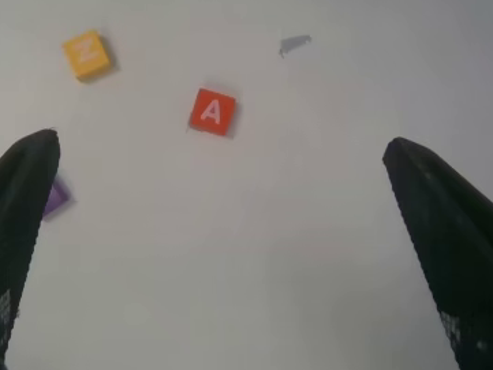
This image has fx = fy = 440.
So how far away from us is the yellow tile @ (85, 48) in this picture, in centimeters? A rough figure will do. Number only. 34
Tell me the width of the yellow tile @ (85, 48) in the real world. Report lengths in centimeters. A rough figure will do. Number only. 3
